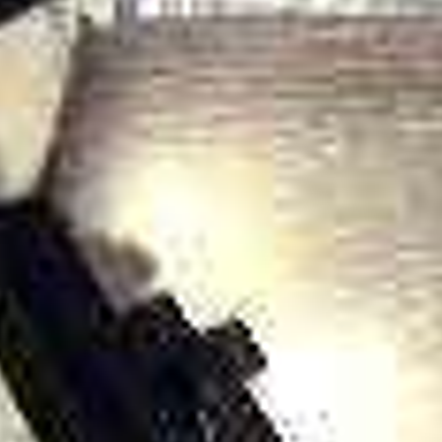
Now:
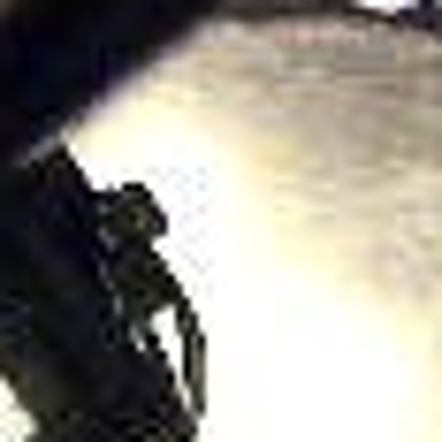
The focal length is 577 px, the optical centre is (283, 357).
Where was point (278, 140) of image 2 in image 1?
out of view
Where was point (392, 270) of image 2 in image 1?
out of view
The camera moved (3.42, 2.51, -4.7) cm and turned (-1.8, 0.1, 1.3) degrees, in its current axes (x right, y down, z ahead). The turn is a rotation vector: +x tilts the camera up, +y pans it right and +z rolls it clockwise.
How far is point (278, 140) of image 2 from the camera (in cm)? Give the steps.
In image 1: out of view, so can't triangulate
Depth by eye ~ 13.7 cm
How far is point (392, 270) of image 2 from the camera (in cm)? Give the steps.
In image 1: out of view, so can't triangulate
Depth by eye ~ 16.3 cm
